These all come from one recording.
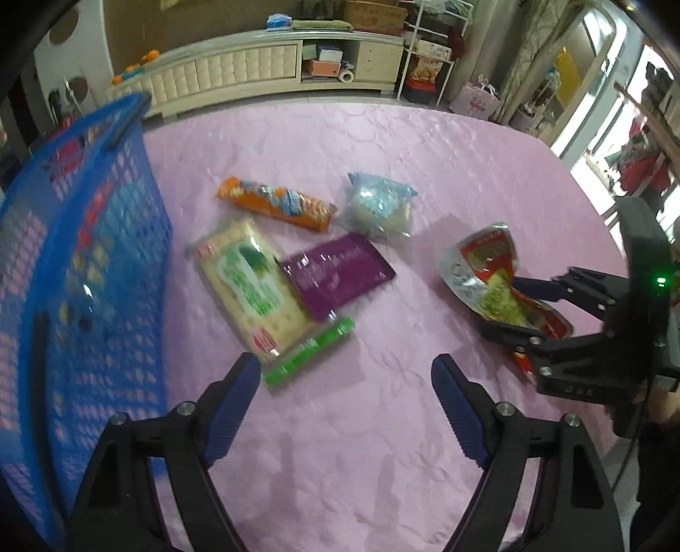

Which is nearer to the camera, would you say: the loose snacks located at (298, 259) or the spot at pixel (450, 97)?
loose snacks located at (298, 259)
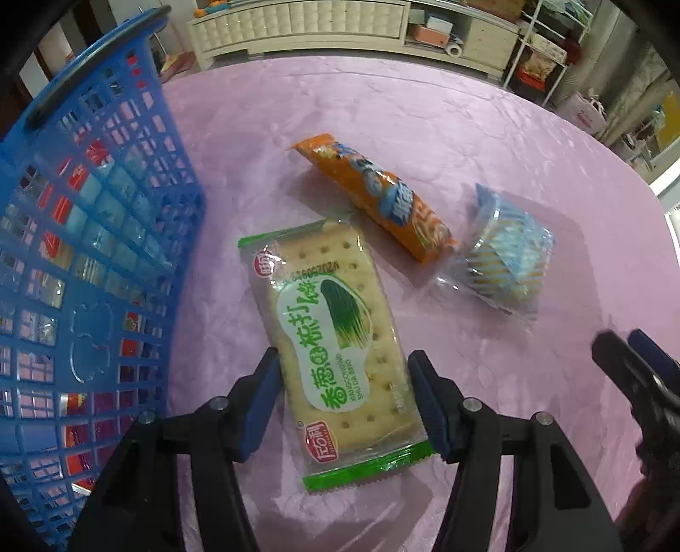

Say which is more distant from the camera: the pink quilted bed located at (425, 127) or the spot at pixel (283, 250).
pink quilted bed located at (425, 127)
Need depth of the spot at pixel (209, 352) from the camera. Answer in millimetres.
110
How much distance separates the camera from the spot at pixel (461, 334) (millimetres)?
115
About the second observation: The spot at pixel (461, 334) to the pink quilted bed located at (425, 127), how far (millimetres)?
146
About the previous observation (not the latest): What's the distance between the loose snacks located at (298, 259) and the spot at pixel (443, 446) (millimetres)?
172
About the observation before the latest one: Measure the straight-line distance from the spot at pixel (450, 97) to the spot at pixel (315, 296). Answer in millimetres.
1833
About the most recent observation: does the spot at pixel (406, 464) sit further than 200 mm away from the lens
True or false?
False.
